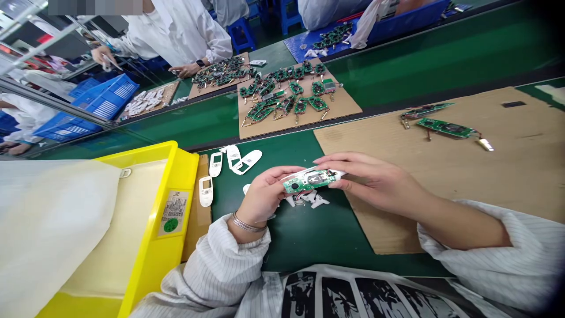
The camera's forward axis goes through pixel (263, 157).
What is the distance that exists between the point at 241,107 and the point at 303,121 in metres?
0.234

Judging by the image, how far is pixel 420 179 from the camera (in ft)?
0.753

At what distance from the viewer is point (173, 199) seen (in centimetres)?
29.7

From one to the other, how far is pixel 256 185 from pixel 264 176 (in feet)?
0.075

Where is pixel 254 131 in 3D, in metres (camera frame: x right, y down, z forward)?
(-0.025, -0.097, 0.389)

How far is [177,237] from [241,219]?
191 millimetres

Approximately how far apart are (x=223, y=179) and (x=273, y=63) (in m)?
0.656

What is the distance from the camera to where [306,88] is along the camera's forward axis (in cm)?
41.4

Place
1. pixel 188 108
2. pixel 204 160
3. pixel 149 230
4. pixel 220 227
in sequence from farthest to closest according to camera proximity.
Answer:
pixel 188 108, pixel 204 160, pixel 149 230, pixel 220 227

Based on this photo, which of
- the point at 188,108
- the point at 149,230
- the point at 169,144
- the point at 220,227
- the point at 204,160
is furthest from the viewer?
the point at 188,108

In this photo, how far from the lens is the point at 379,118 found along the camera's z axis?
30.8 cm

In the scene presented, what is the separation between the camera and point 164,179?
0.281m

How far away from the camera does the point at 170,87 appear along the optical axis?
80.9cm

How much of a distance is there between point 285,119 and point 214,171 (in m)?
0.268

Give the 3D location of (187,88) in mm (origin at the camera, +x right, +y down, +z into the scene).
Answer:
(-495, -591, 887)

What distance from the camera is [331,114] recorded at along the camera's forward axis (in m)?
0.336

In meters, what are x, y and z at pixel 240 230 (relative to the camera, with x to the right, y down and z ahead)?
(-0.035, 0.145, 0.204)

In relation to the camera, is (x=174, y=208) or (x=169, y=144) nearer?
(x=174, y=208)

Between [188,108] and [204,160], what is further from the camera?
[188,108]

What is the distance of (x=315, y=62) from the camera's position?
46.1 cm

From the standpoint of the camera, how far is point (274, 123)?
0.381 meters

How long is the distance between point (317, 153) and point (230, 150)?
0.746 ft

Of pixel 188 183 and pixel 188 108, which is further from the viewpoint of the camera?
pixel 188 108
